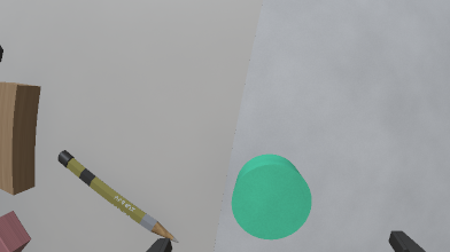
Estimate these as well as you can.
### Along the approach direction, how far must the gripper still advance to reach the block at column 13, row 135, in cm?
4.0

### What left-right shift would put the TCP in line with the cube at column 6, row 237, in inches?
9.3 left

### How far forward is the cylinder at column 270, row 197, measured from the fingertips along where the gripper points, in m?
0.029

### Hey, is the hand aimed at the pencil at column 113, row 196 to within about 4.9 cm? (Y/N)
N

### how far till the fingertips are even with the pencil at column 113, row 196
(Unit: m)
0.050

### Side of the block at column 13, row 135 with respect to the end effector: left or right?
left

